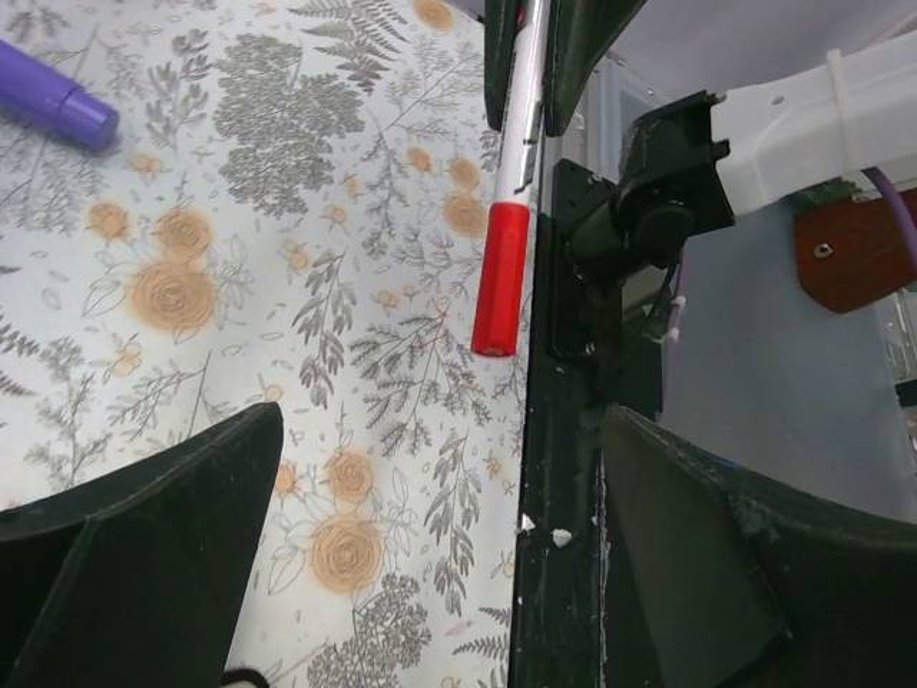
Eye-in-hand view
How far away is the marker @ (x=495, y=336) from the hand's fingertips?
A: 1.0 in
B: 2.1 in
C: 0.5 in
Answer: A
